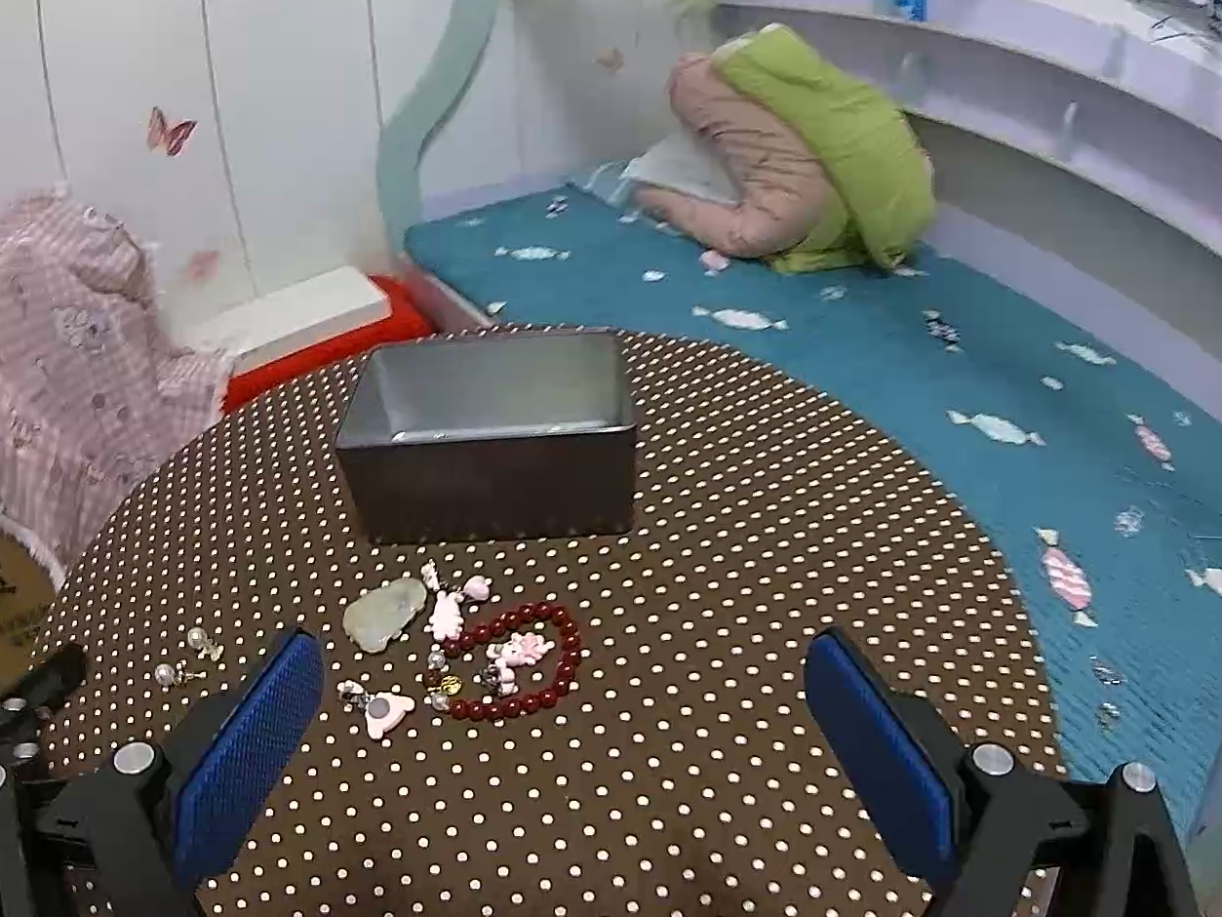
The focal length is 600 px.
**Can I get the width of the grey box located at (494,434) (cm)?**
My estimate is 14.1 centimeters.

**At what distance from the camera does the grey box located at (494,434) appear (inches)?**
Depth: 10.6 inches.

